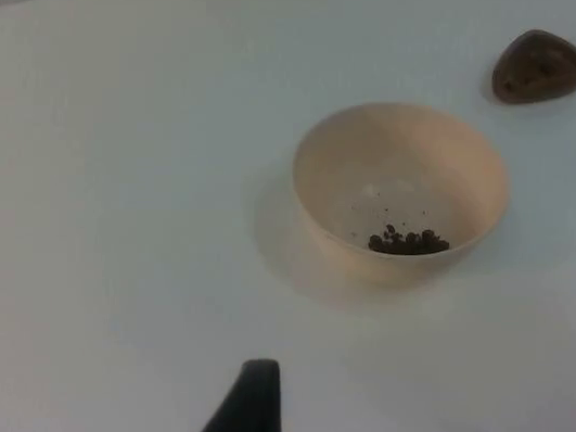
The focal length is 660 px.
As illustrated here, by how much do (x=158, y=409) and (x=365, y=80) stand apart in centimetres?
35.3

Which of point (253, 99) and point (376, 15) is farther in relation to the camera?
point (376, 15)

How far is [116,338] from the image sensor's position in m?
0.437

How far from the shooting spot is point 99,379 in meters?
0.418

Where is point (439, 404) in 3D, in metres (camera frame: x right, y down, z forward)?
(0.093, 0.116, 0.408)

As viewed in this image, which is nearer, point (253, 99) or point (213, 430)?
point (213, 430)

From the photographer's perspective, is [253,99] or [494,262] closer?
[494,262]

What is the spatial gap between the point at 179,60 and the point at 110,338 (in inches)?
11.78

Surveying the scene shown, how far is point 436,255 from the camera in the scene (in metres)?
0.402

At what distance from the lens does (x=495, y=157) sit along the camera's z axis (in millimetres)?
452

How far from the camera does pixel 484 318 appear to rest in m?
0.448

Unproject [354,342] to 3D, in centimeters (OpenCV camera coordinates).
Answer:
(4.3, 8.3, 43.5)

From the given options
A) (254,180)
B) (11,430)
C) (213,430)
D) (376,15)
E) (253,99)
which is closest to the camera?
(213,430)

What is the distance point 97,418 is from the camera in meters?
0.402

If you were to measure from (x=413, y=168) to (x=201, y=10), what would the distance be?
12.21 inches

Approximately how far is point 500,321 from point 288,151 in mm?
217

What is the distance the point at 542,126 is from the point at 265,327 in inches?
12.17

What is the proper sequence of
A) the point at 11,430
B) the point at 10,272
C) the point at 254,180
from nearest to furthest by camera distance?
the point at 11,430, the point at 10,272, the point at 254,180

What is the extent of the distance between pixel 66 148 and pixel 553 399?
41.0 cm

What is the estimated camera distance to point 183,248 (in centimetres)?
48.6

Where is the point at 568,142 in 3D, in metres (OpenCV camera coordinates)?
(0.237, -0.062, 0.562)

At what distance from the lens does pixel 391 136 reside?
1.626 feet

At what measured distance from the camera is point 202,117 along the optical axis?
22.79 inches
